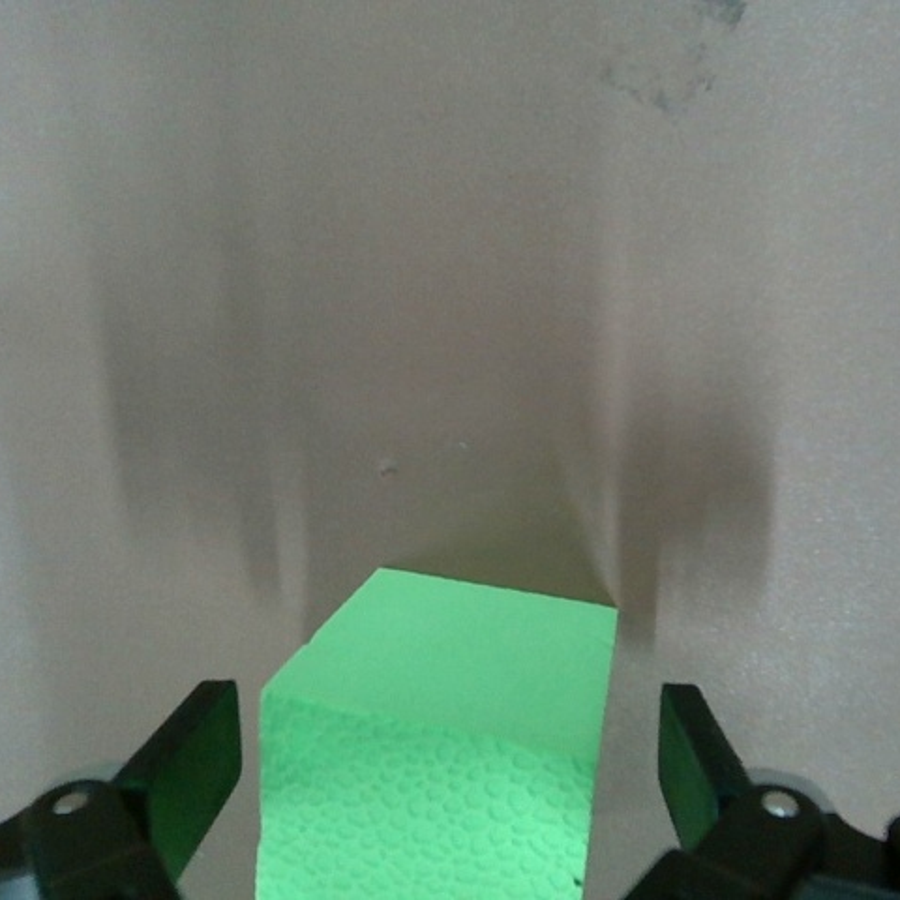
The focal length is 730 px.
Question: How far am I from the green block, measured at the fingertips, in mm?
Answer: 50

